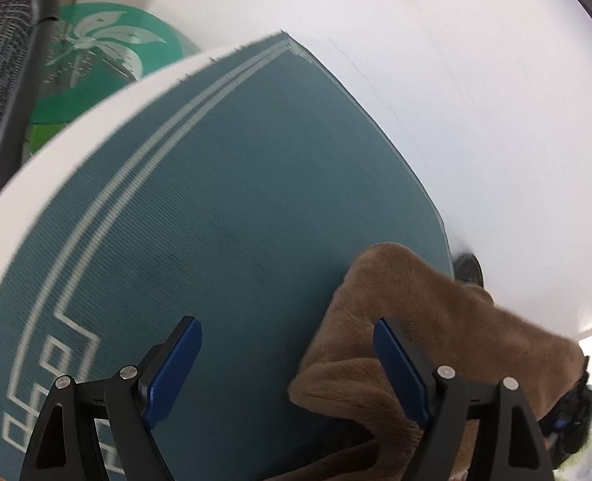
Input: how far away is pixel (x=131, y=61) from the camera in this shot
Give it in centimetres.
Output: 35.3 centimetres
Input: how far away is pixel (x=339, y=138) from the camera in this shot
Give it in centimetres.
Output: 38.7 centimetres
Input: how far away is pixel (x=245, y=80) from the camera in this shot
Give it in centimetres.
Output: 26.4 centimetres
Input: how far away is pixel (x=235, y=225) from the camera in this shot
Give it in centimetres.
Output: 18.9 centimetres
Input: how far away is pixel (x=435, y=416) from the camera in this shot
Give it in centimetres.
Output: 5.2 centimetres
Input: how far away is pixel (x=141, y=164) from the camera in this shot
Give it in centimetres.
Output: 14.6 centimetres
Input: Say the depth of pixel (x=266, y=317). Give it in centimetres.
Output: 18.1 centimetres
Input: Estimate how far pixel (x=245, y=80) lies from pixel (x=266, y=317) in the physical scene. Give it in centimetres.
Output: 26.7 centimetres
